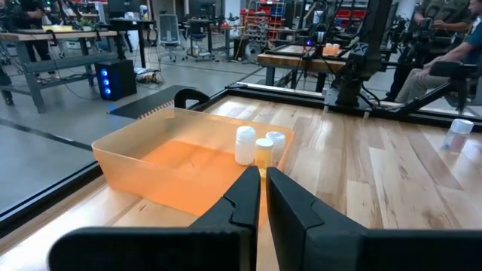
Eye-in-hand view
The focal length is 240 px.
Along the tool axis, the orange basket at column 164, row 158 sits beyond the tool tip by 30.1 cm.
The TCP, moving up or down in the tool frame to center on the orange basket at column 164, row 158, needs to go 12.9 cm down.
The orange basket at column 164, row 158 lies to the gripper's left.
